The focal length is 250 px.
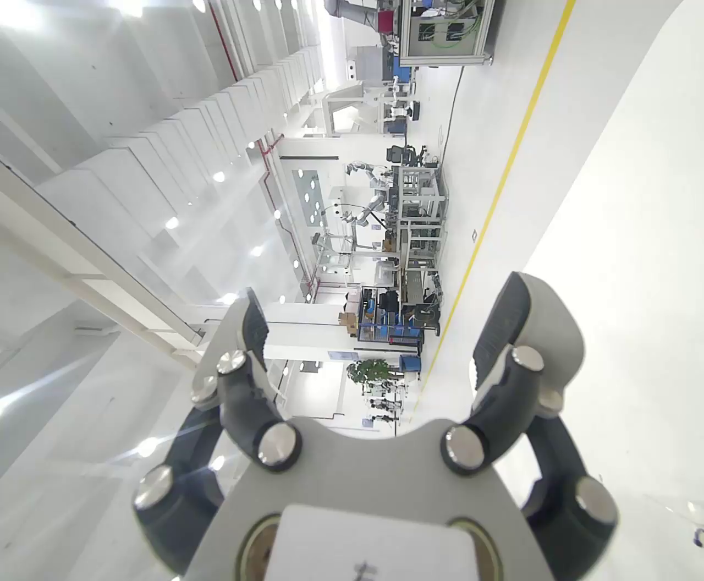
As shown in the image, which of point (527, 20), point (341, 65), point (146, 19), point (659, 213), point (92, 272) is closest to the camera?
point (659, 213)

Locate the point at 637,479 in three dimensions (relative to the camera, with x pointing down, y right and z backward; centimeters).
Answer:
(25.4, 32.3, -29.7)

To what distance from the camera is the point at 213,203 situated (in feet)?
16.58

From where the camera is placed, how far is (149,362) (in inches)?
185.35

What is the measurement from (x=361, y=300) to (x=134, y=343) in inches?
165.24

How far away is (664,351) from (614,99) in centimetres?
141.3

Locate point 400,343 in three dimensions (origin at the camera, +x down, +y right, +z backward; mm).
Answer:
(1613, 609, -5552)

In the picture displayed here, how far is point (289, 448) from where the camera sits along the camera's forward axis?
0.06 m

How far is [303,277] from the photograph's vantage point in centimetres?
832.0

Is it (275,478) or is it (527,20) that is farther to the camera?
(527,20)

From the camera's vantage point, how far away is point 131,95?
3.67 metres

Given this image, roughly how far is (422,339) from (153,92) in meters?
6.59

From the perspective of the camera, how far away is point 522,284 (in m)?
0.10

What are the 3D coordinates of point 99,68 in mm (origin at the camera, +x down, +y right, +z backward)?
(-2683, -3617, -3198)

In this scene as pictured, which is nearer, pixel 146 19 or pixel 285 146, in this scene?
pixel 146 19

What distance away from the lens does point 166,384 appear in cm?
494.2

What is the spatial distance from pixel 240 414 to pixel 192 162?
5240 mm

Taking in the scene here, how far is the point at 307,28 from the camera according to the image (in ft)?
22.17

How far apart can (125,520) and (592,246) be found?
6.82 m

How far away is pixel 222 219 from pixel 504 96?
207.34 inches

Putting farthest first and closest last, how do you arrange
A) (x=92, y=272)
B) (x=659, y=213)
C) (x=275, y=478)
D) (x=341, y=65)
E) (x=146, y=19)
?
(x=341, y=65)
(x=146, y=19)
(x=92, y=272)
(x=659, y=213)
(x=275, y=478)

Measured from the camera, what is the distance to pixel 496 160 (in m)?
2.22

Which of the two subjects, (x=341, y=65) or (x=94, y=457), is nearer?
(x=94, y=457)
